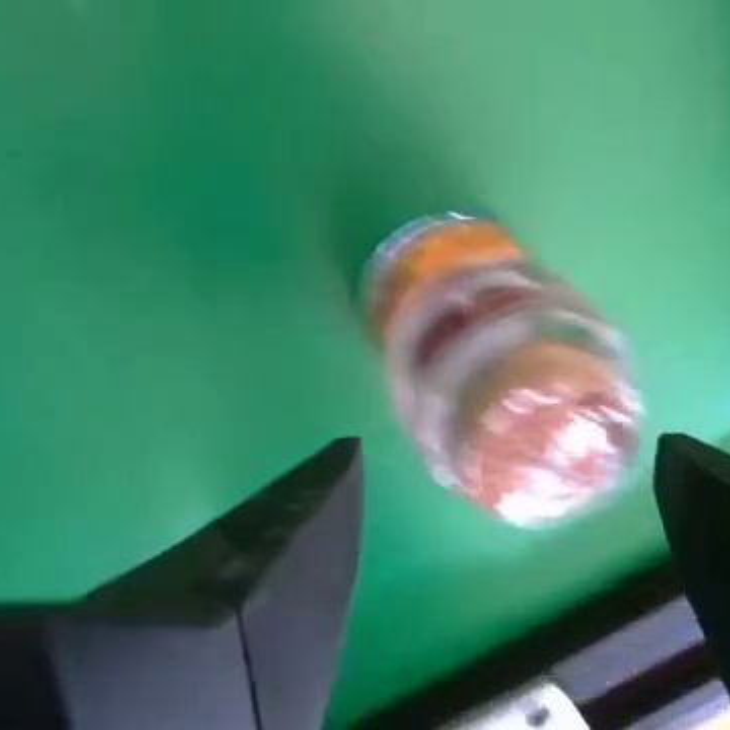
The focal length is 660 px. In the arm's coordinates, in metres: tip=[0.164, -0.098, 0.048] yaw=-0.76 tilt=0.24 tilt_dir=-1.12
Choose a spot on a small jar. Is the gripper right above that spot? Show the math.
Small jar: pixel (501, 372)
Going straight down, the gripper lands at: (506, 477)
Offset right in the image: about 0.000 m
Offset up in the image: about 0.018 m
Image right, in the arm's axes = (cos(yaw), sin(yaw)) = (cos(-0.76), sin(-0.76)) = (0.725, -0.689)
Image up, in the arm's axes = (-sin(yaw), cos(yaw)) = (0.689, 0.725)
Move = offset right * image right + offset up * image up = 0.000 * (0.725, -0.689) + 0.018 * (0.689, 0.725) = (0.012, 0.013) m
New position = tip + move = (0.164, -0.098) + (0.012, 0.013) = (0.176, -0.085) m
Distance to move = sqrt(0.012^2 + 0.013^2) = 0.018 m
Lined up (within 0.02 m)? 0.018 < 0.02, so yes
